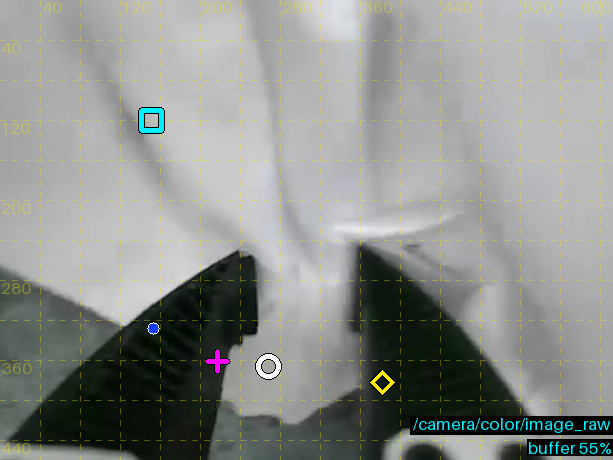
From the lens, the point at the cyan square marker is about 4.8 inches away.
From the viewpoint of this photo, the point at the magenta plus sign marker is 4.5 inches away.
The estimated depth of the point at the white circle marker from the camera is 5.5 inches.
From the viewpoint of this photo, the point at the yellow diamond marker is 3.7 inches away.
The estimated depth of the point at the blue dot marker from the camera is 4.2 inches.
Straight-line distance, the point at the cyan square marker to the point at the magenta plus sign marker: 2.1 inches.
